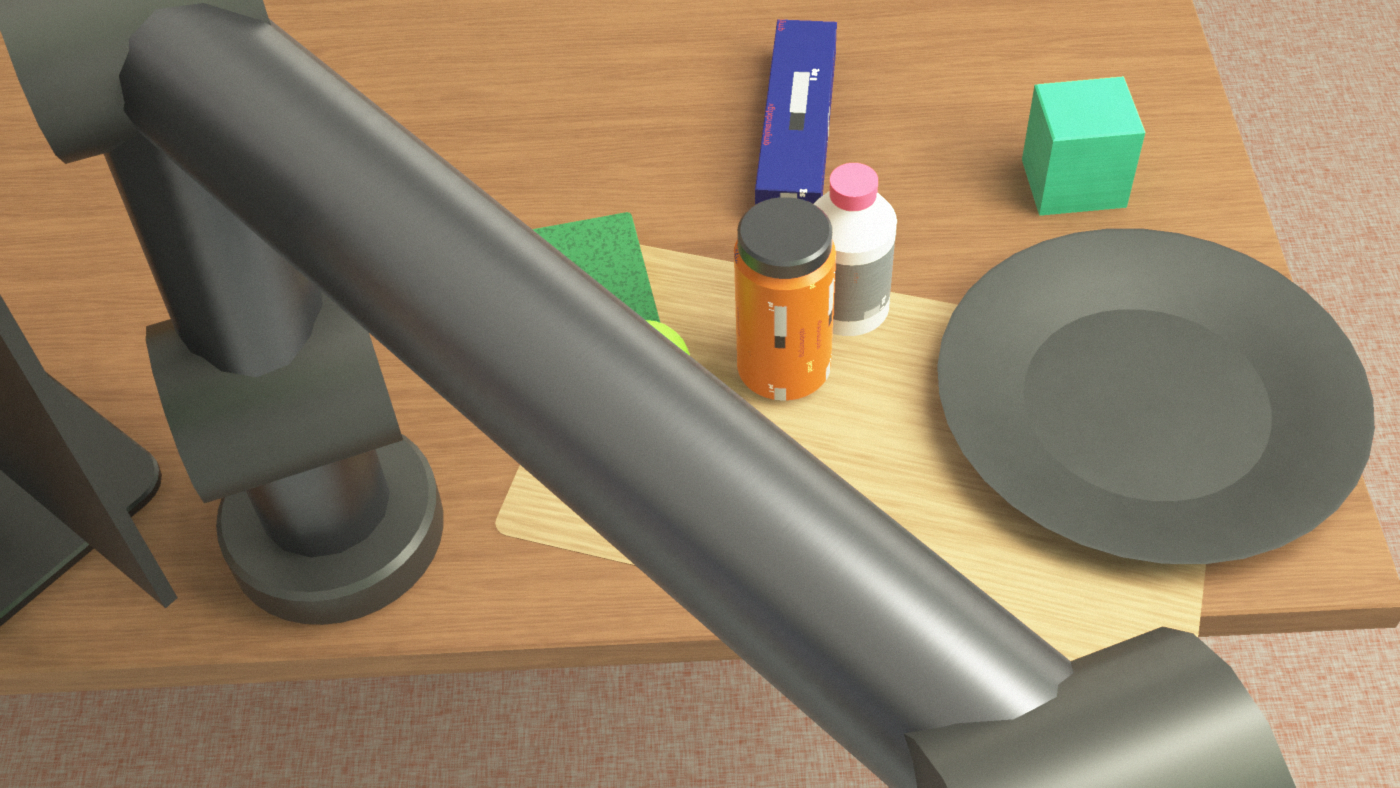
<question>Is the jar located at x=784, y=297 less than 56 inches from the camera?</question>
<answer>yep</answer>
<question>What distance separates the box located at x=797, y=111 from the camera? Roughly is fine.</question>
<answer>45 inches</answer>
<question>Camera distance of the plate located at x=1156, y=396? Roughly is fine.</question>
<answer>40 inches</answer>
